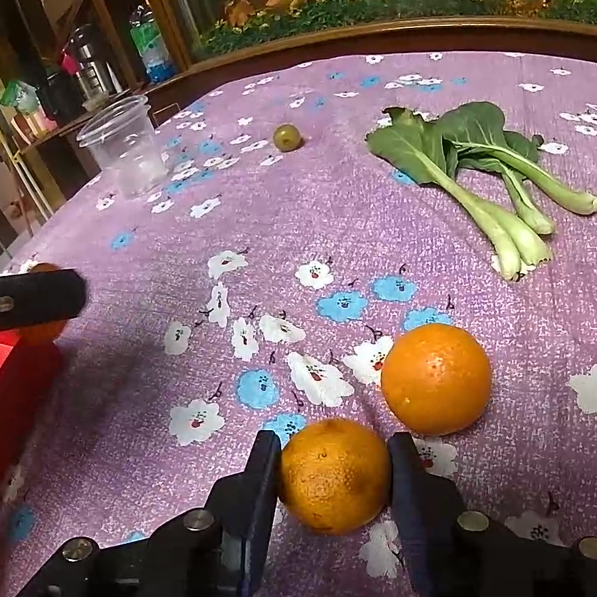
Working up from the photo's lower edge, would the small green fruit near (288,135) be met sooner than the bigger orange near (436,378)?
No

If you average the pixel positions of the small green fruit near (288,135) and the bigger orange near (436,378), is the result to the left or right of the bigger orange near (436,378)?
Left

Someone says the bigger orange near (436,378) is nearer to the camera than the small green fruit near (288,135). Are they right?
Yes

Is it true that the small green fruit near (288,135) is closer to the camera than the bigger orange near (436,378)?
No

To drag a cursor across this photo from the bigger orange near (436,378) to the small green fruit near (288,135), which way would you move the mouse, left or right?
Left

